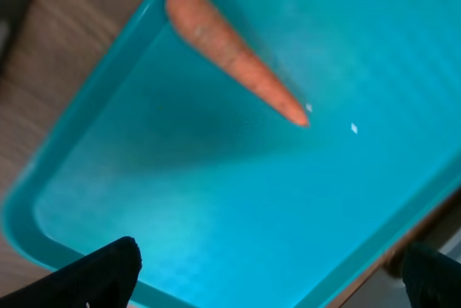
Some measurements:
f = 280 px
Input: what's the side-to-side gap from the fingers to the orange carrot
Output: Left by 4.5cm
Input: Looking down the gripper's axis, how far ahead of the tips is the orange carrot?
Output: 12.0cm
